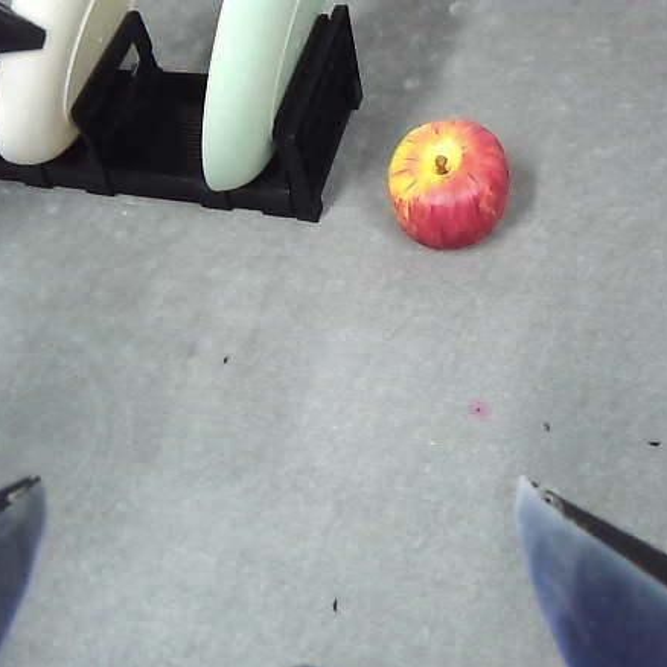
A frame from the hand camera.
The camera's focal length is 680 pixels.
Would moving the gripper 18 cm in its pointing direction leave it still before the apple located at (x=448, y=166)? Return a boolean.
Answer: True
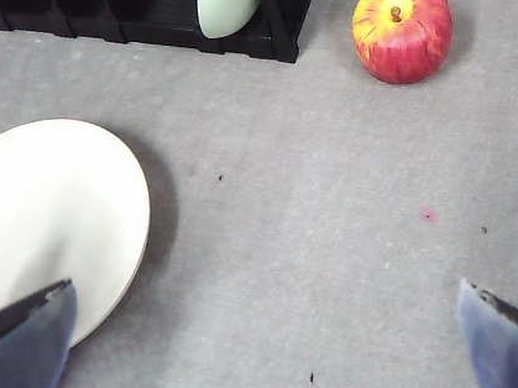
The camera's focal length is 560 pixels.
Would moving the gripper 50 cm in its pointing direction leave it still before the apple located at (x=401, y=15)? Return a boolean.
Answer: False
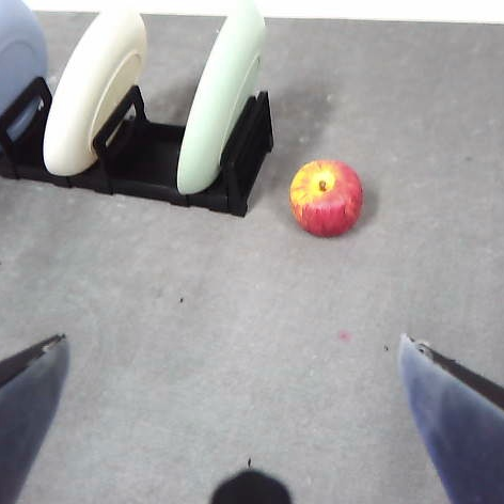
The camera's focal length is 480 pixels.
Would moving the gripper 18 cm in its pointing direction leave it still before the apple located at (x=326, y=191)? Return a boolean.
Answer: True
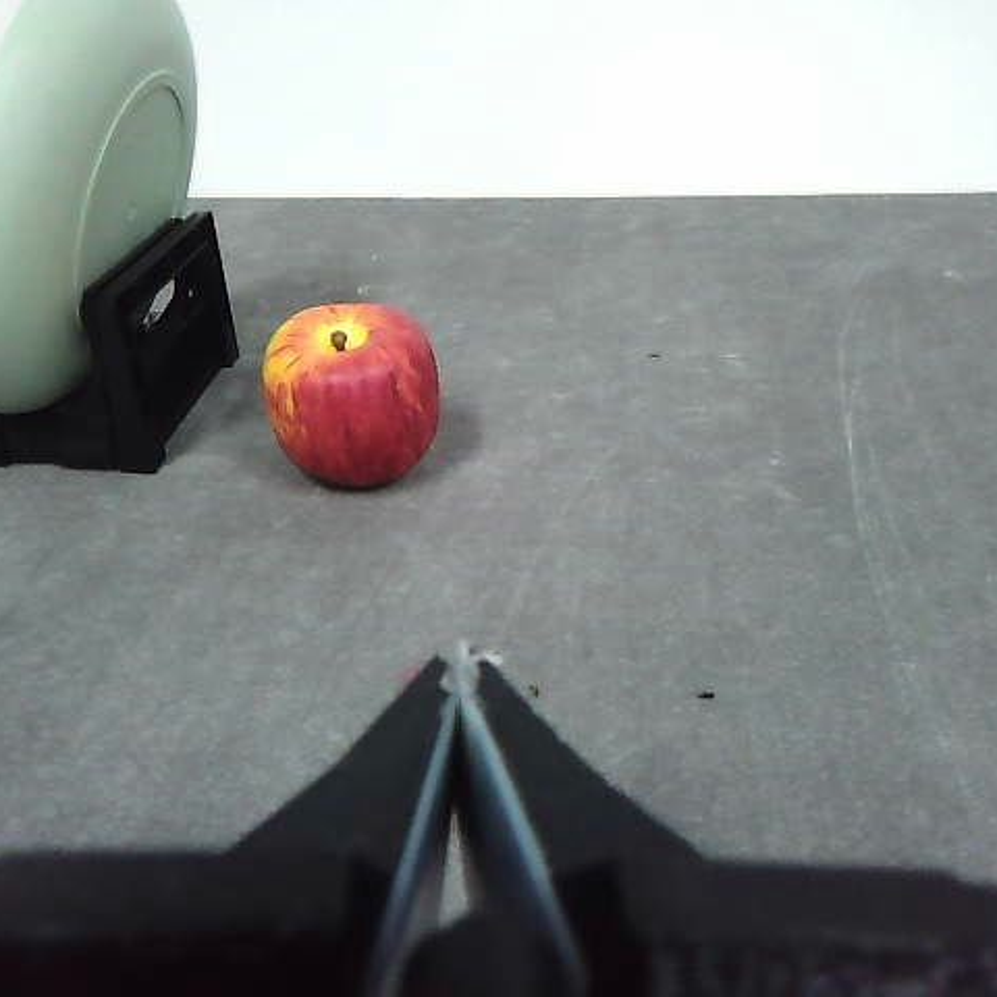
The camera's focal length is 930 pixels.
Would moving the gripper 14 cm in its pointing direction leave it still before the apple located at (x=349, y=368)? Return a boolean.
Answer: True
